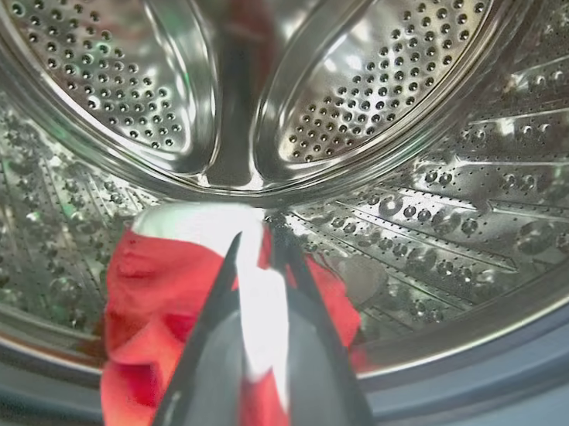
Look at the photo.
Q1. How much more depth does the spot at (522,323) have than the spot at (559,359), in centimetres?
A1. 3 cm

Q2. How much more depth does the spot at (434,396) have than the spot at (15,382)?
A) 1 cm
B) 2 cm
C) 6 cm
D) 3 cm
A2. D

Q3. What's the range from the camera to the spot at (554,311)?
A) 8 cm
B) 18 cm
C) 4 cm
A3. B

